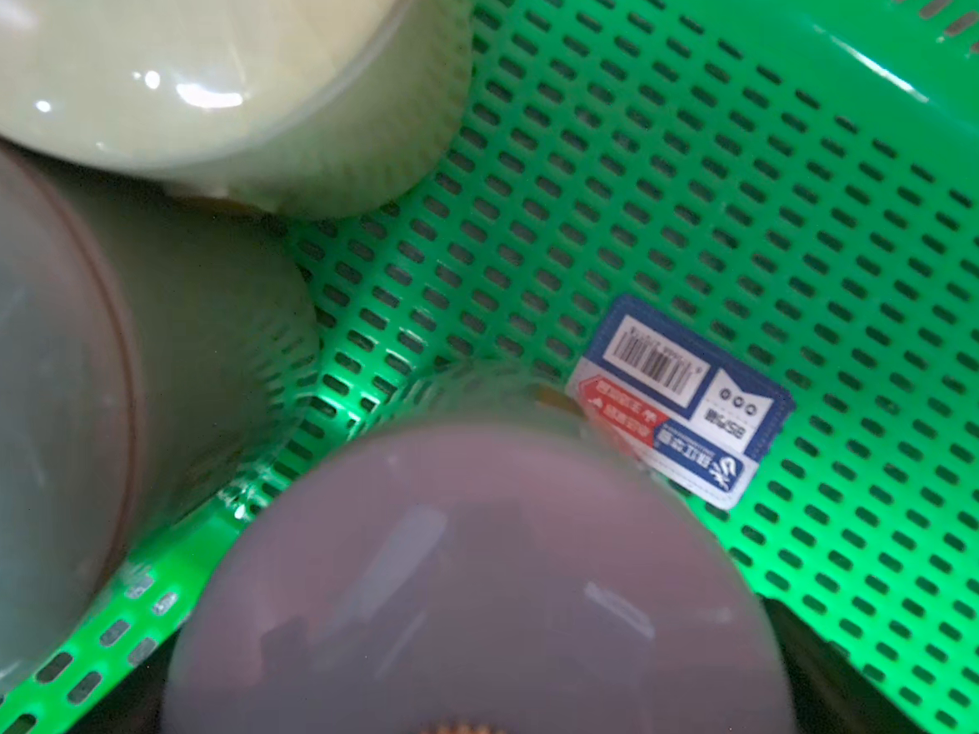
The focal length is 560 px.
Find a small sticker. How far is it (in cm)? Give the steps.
Pixel: (689, 406)
Endpoints: (587, 348), (763, 455)
Apparent span = √((763 − 587)² + (455 − 348)²) = 206 px
Actual span ≈ 5.5 cm
Depth = focal length × actual span ÷ apparent span = 560 × 5.5 ÷ 206 = 15.0 cm
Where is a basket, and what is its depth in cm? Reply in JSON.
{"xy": [884, 94], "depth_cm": 14.6}
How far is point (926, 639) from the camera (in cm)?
15.4
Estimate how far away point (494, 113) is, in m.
0.151
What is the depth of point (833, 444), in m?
0.152
